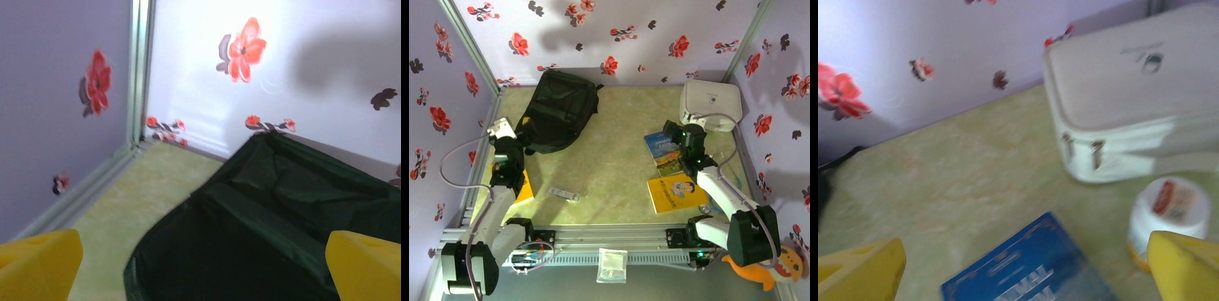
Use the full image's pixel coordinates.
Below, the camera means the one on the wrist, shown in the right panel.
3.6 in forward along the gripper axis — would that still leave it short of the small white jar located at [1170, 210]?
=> no
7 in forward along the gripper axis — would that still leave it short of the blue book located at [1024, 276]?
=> no
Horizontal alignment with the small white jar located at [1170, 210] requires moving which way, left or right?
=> right
